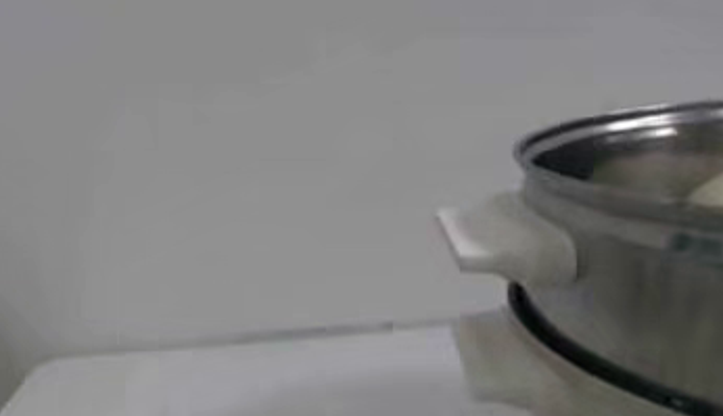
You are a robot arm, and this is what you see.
* **pixel (634, 95) distance to camera:** 66cm
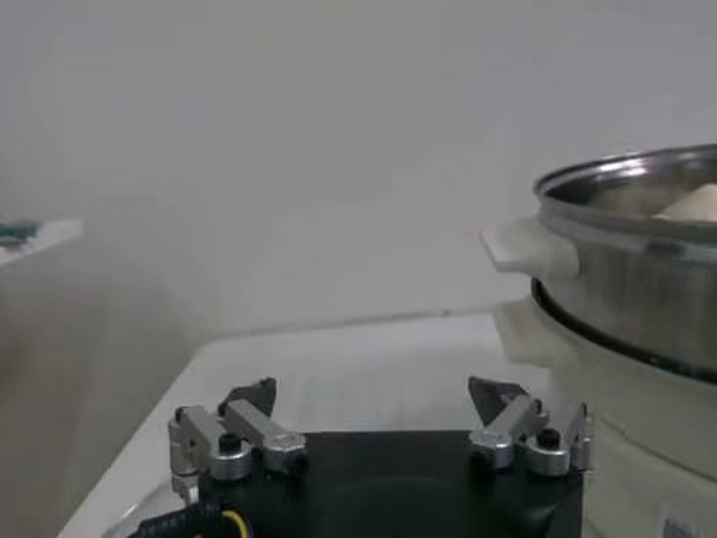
* **pixel (584, 247) distance to camera:** 26cm
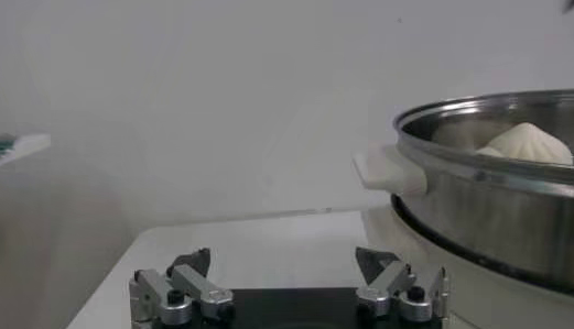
* **pixel (127, 46) distance to camera:** 59cm
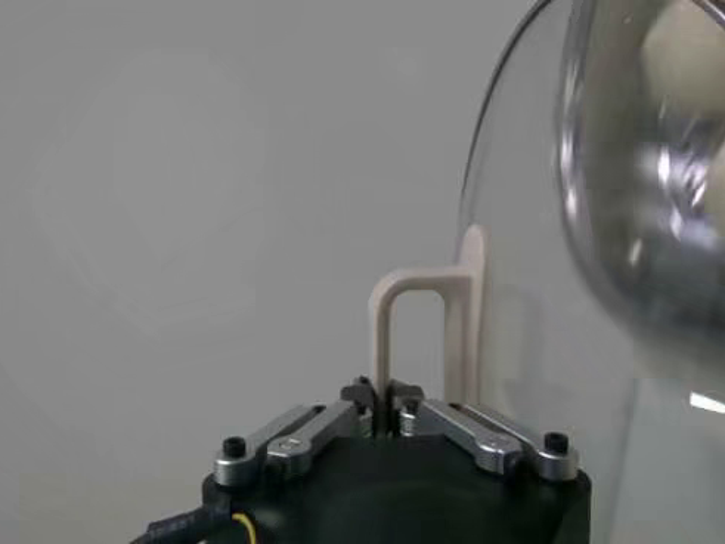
* **pixel (331, 130) distance to camera:** 52cm
